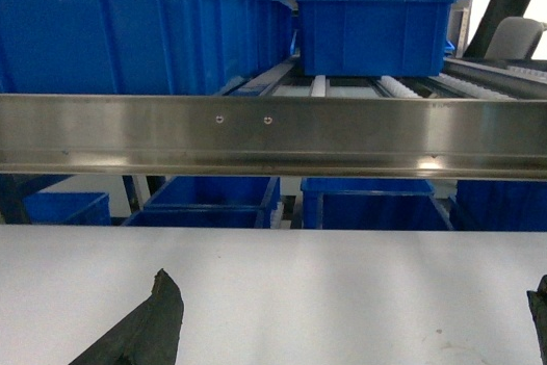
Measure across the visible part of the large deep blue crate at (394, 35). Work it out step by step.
Physical span ≈ 31.5 cm
Opposite edges: (302, 35), (445, 35)
Span in the image = 445 - 302 = 143 px
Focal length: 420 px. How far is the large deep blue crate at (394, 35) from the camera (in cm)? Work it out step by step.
Depth = focal length · physical span / span in the image = 420 · 31.5 / 143 = 92.5 cm
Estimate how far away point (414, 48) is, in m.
0.938
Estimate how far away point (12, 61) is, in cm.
48.9
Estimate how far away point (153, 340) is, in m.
0.089
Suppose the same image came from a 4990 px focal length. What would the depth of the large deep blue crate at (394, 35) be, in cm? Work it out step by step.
Depth = focal length · physical span / span in the image = 4990 · 31.5 / 143 = 1099.2 cm
